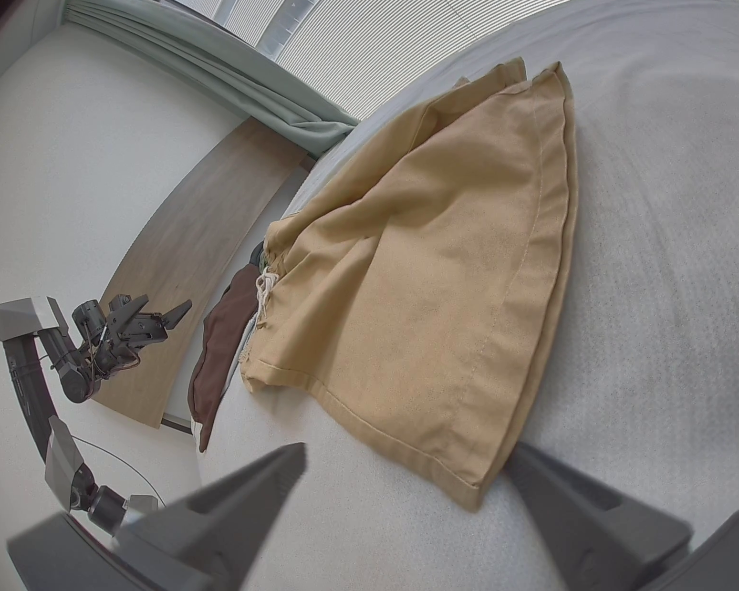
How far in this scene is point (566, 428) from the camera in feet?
0.180

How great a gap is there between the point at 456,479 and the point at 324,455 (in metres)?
0.093

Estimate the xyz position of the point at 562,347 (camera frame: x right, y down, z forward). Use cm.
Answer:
(6.6, 1.7, 6.8)

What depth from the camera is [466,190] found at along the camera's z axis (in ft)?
0.486

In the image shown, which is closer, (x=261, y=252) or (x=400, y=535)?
(x=400, y=535)

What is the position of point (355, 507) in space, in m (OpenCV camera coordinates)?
(-0.010, 0.105, 0.099)

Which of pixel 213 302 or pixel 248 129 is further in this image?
pixel 248 129

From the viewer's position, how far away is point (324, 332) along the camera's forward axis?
0.193 meters

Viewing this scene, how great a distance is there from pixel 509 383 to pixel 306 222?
29.5 cm

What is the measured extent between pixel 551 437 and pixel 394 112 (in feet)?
2.453

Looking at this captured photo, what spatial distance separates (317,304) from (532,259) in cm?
15.1

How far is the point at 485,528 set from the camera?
5.4 cm

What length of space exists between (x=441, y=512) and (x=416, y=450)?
1.09 inches

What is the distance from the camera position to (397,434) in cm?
10.3

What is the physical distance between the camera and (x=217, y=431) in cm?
36.9

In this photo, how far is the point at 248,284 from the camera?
0.550 metres

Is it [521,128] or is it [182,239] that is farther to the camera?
[182,239]

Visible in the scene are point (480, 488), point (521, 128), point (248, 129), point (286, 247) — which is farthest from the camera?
point (248, 129)

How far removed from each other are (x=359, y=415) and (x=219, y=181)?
4.196ft

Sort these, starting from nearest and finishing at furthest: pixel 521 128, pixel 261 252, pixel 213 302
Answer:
1. pixel 521 128
2. pixel 261 252
3. pixel 213 302

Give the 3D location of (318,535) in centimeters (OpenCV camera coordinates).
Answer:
(-3.4, 13.5, 10.4)

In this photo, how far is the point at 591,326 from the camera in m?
0.063

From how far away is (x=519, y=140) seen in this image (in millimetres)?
120
